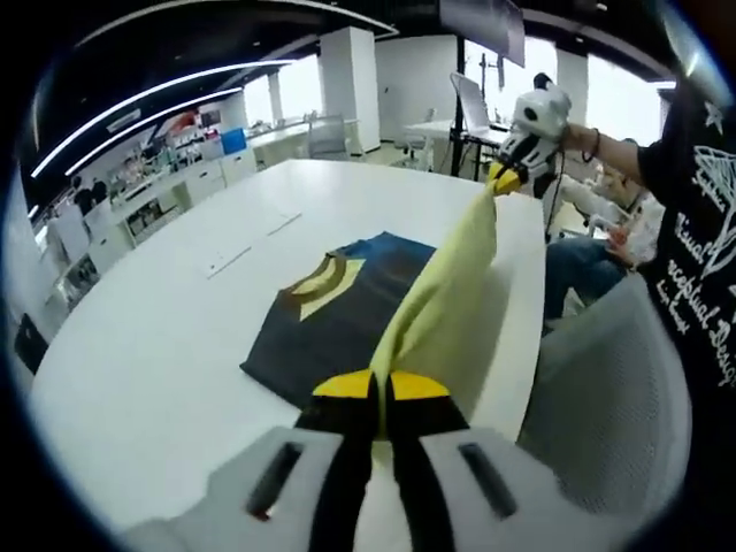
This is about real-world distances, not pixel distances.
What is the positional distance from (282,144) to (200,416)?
3.395 m

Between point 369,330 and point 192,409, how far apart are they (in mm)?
279

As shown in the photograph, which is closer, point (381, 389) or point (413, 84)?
point (381, 389)

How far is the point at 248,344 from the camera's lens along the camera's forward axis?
30.3cm

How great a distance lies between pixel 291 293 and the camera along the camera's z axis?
37.1 centimetres

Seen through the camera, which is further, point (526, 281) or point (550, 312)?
point (550, 312)

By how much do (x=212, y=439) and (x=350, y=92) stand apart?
4.732m

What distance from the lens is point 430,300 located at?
155 mm

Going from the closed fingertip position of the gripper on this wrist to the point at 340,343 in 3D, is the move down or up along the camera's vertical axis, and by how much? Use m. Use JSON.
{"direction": "down", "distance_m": 0.042}

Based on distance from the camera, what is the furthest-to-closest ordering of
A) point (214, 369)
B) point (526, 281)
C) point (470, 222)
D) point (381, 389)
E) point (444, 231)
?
point (444, 231) → point (526, 281) → point (214, 369) → point (470, 222) → point (381, 389)

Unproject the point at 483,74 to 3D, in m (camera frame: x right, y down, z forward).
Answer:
(0.794, -1.483, 1.259)

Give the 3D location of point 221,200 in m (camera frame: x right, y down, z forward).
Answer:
(-0.629, -0.279, 0.798)

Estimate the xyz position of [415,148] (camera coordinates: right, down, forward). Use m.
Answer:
(0.494, -1.614, 2.927)

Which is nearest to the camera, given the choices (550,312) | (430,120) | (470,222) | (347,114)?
(470,222)

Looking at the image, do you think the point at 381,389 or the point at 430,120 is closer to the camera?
the point at 381,389

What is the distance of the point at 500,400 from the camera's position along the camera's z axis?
0.224 metres

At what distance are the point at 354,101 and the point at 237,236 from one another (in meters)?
4.189

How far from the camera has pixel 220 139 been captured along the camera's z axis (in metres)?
2.007

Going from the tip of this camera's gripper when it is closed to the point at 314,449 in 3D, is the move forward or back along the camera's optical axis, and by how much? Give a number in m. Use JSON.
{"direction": "back", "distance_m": 0.070}

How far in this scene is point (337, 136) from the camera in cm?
256.3

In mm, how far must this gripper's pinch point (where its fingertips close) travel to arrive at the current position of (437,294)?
64

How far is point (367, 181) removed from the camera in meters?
0.768

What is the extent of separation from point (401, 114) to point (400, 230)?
16.244 feet

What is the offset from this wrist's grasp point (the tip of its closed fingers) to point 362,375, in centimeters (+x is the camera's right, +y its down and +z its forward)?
(-0.5, -0.1, -1.7)

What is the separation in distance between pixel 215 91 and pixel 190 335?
7604mm

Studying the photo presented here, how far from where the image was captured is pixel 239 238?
1.753ft

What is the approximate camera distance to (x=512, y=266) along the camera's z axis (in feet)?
1.314
